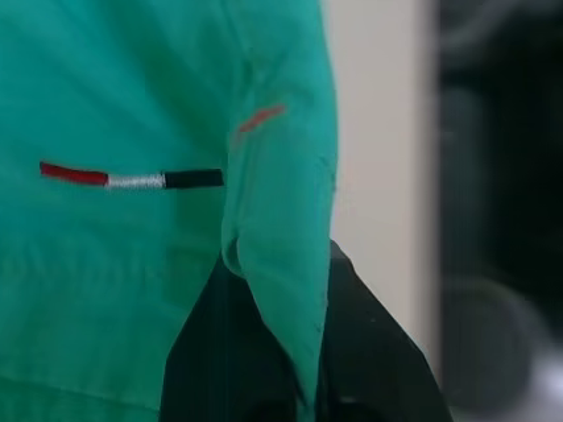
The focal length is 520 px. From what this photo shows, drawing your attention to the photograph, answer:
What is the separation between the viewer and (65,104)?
0.339 ft

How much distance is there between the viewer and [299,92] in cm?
7.2

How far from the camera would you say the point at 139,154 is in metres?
0.102

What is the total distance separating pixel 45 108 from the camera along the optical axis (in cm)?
10.4

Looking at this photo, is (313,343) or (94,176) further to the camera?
(94,176)

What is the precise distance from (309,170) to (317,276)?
13mm

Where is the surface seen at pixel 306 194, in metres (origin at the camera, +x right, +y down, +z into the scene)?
(0.003, -0.002, 0.067)

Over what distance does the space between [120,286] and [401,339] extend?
5.8cm

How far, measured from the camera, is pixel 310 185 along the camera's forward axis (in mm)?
67

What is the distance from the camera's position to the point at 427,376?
0.208 feet

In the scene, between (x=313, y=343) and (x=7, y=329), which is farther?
(x=7, y=329)

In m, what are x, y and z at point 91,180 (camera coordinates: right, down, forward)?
(-0.038, -0.006, 0.103)

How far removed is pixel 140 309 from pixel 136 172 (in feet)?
0.089

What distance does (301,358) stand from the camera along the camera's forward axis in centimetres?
6.2

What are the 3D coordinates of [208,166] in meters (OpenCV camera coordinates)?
(-0.014, -0.008, 0.099)

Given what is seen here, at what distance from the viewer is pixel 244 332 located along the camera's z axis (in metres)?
0.062

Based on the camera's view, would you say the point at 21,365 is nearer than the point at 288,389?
No

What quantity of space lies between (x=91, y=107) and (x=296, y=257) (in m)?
0.061

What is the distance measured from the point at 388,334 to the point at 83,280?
0.063 metres

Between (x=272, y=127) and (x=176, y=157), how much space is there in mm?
38

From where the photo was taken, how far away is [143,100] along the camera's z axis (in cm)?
9.9
